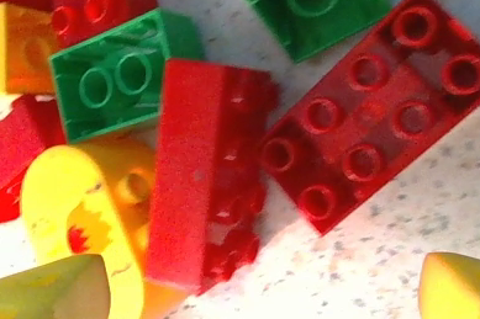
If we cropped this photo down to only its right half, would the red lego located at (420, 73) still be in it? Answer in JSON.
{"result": "yes"}
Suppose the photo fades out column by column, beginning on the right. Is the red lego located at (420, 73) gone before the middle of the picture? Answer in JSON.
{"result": "yes"}
